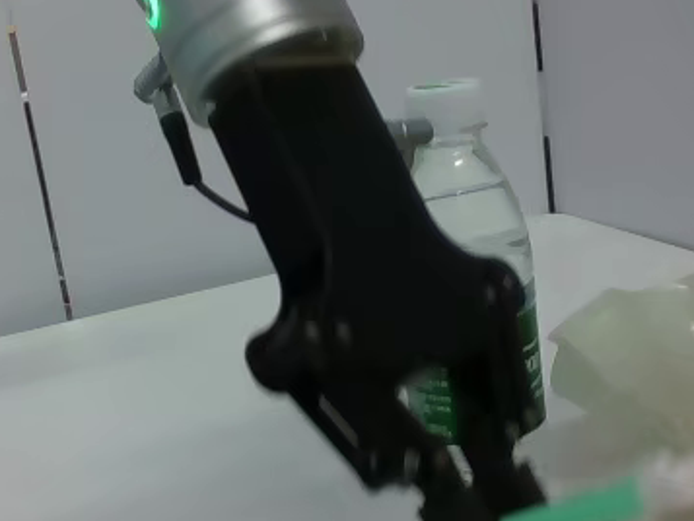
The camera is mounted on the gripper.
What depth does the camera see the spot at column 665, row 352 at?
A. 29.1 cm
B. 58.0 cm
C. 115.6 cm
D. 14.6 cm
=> B
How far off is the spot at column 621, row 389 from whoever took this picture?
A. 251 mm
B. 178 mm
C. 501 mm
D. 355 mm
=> C
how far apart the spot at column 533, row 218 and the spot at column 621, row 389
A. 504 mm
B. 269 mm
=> A
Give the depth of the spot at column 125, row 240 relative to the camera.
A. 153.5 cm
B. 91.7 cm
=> B
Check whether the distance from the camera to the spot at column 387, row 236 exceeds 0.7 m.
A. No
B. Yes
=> A
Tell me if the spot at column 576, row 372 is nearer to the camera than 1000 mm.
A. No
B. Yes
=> B
